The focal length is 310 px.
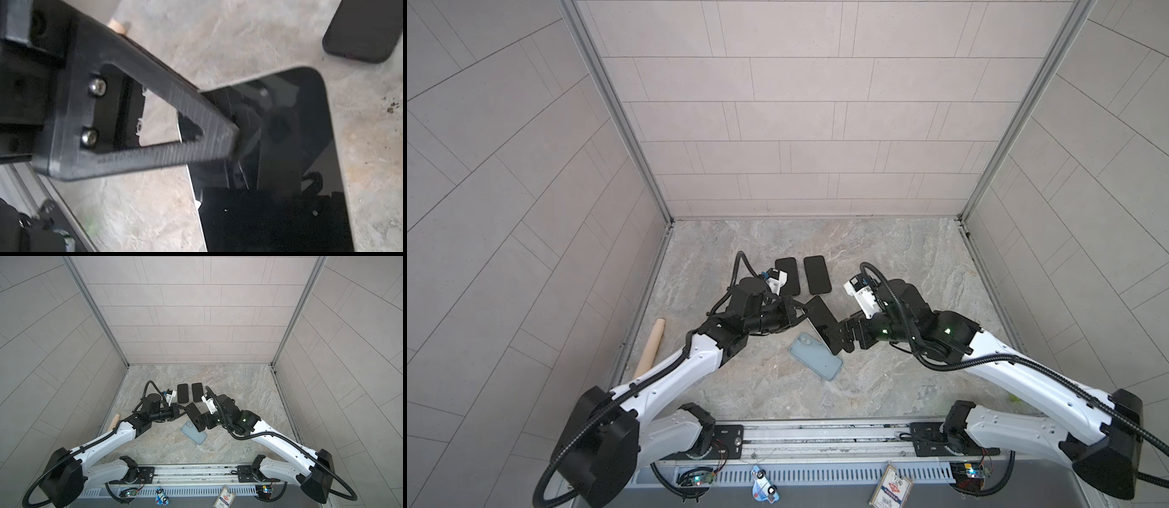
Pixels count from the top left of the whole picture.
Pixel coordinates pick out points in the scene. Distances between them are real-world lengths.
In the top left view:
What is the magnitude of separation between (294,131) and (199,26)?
372mm

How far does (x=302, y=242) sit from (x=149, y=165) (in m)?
0.080

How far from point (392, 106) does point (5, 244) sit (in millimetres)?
428

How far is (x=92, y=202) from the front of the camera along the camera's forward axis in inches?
18.36

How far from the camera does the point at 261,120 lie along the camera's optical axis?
5.57 inches

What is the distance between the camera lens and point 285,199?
13.8 cm

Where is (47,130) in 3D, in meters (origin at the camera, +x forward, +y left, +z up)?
(0.144, 0.065, -0.003)

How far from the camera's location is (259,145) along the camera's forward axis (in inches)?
5.58

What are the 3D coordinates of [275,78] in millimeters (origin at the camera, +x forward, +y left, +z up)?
(140, -34, 19)

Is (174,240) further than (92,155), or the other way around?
(174,240)

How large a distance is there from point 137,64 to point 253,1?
1.115ft

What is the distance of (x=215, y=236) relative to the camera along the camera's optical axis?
15.0cm

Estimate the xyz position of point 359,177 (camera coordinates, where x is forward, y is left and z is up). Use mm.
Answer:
(271, -150, -46)

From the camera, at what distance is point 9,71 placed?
127 millimetres

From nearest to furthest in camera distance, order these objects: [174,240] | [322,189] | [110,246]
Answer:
[322,189] < [174,240] < [110,246]

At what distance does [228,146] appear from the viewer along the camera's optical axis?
5.48 inches

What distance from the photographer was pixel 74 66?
14.2 centimetres

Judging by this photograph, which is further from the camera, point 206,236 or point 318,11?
point 318,11

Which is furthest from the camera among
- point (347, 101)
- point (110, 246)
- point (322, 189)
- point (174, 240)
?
point (110, 246)

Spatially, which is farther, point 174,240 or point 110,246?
point 110,246

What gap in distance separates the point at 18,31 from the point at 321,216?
137 mm

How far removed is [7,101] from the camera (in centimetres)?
12.7
